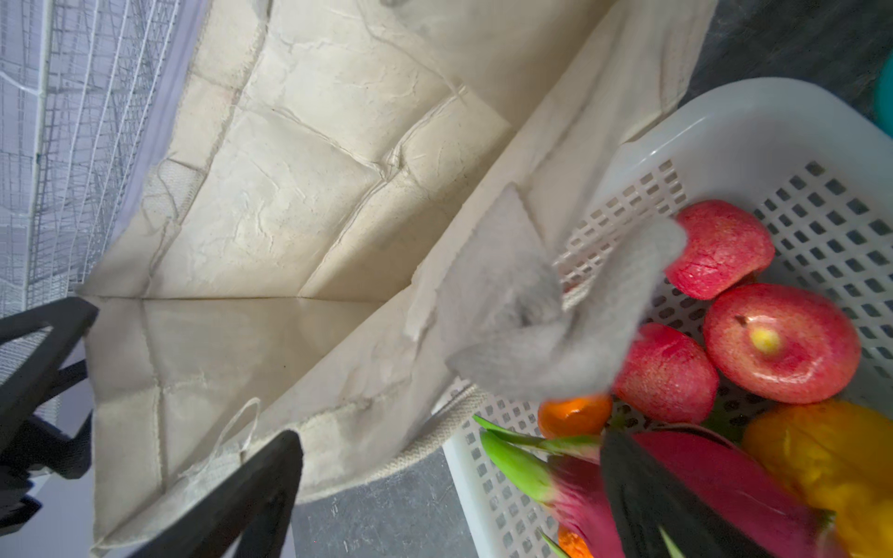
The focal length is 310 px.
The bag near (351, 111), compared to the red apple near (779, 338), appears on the left side in the image.
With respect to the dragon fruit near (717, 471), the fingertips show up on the left side of the frame.
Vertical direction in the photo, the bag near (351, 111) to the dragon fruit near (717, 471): down.
